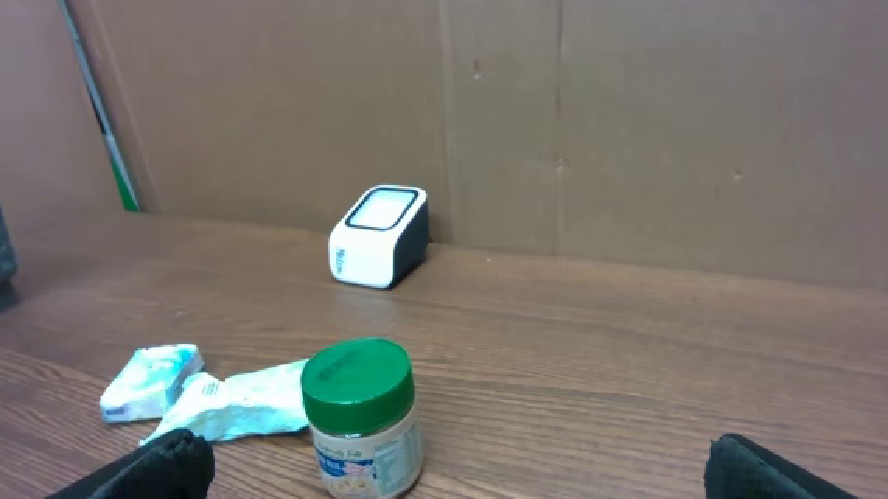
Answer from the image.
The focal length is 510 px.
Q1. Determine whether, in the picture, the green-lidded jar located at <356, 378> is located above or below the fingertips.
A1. above

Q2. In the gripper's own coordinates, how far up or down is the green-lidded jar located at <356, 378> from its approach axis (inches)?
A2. 4.2 down

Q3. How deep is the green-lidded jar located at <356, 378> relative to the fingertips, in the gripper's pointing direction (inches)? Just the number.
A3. 6.7

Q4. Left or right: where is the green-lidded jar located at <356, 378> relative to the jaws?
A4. left

